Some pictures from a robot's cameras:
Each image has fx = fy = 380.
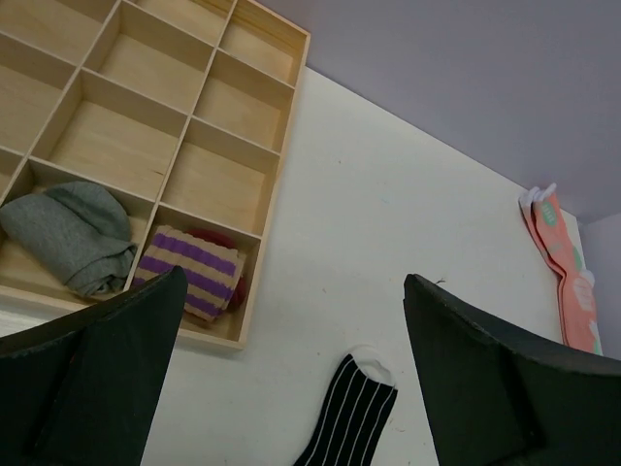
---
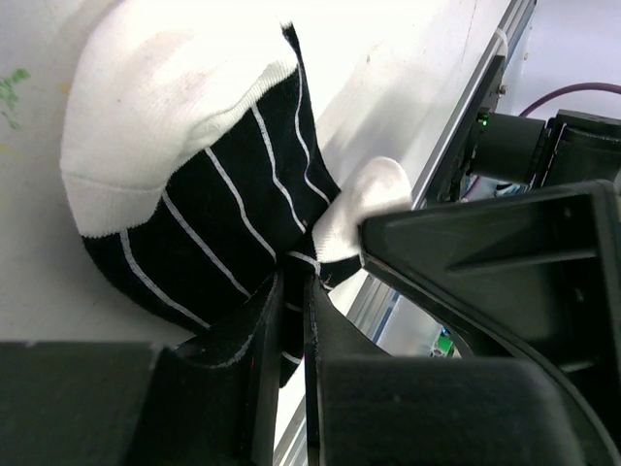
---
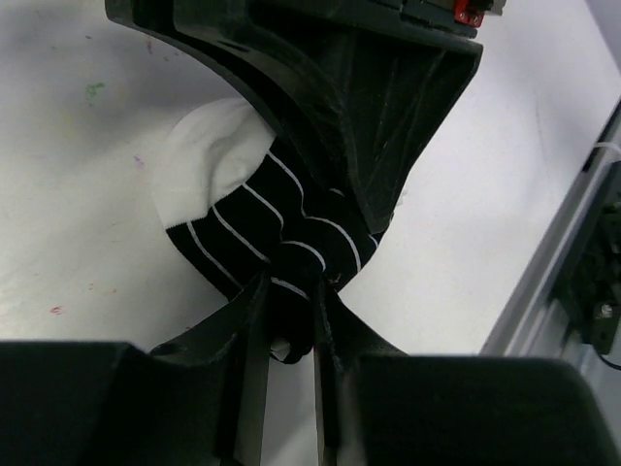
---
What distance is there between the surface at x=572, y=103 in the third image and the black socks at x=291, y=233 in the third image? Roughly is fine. around 0.36 metres
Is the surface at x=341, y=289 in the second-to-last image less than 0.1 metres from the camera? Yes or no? no
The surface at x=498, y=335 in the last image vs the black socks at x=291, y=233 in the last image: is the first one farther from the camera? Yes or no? yes
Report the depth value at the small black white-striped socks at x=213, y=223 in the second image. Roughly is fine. around 0.11 metres
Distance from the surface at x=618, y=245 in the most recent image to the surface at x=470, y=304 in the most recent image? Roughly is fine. around 0.17 metres
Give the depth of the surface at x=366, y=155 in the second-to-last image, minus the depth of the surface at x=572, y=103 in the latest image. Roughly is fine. -0.16 metres
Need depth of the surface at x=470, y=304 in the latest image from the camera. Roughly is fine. around 0.23 metres
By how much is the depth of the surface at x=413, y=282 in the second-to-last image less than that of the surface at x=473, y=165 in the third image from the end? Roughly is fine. 0.57 metres
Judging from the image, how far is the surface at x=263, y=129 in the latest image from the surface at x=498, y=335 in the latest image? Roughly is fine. around 0.19 metres
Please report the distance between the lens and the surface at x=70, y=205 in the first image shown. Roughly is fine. around 0.33 metres
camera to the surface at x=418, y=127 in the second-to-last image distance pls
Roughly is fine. around 0.26 metres
